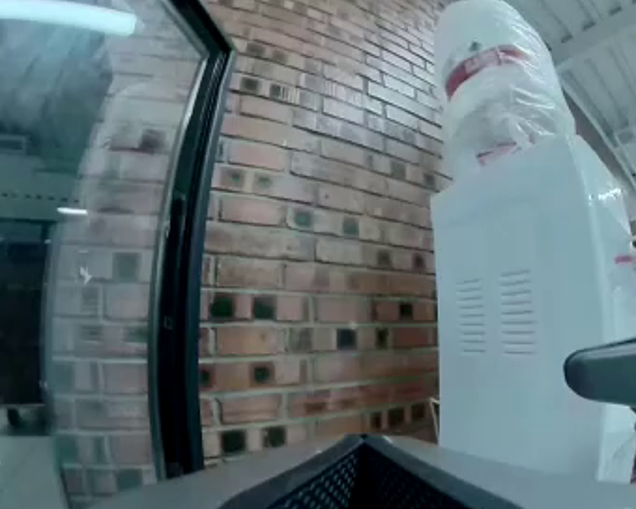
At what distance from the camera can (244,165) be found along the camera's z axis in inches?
21.88

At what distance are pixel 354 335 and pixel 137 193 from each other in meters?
0.446

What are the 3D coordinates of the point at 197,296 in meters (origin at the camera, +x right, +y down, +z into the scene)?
(-0.143, 0.047, 0.325)

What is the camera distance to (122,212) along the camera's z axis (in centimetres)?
27.6

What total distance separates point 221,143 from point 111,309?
1.323 feet

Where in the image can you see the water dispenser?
(517, 307)

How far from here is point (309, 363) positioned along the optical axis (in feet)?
1.674

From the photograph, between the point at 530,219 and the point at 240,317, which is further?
the point at 240,317

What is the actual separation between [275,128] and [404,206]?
1.152 ft

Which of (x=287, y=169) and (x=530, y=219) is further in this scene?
(x=287, y=169)

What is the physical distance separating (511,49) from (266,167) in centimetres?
53.0

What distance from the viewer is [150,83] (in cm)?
30.8

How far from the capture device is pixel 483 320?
370 mm

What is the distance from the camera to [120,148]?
0.275 meters

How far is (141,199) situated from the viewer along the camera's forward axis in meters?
0.299

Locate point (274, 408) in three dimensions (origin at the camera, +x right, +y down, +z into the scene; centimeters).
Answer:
(-8.6, 27.6, 46.6)

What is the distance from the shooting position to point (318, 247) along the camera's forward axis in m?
0.572

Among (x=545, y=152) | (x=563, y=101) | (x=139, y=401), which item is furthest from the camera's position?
(x=563, y=101)
